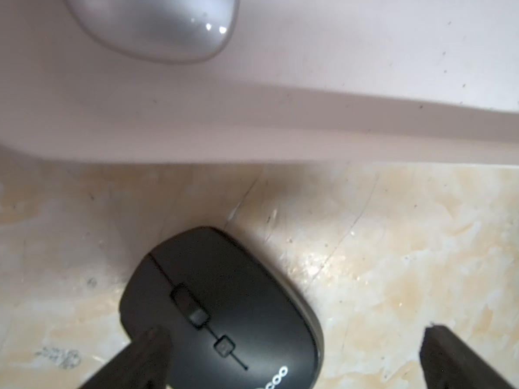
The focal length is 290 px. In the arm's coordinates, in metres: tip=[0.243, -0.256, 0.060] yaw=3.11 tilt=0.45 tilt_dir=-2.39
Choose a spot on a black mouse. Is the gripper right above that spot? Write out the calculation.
Black mouse: pixel (243, 327)
Spot straight below the gripper: (270, 298)
Offset right in the picture ≈ -0.012 m
Offset up in the picture ≈ -0.009 m
Picture right, in the arm's axes = (cos(yaw), sin(yaw)) = (cos(3.11), sin(3.11)) = (-1.000, 0.032)
Picture up, in the arm's axes = (-sin(yaw), cos(yaw)) = (-0.032, -1.000)
Move = offset right · picture right + offset up · picture up = -0.012 · (-1.000, 0.032) + (-0.009) · (-0.032, -1.000) = (0.012, 0.009) m
Target = tip + move = (0.243, -0.256) + (0.012, 0.009) = (0.255, -0.247) m
Distance to move = √(0.012² + 0.009²) = 0.015 m
Lined up (within 0.02 m)? 0.015 < 0.02, so yes
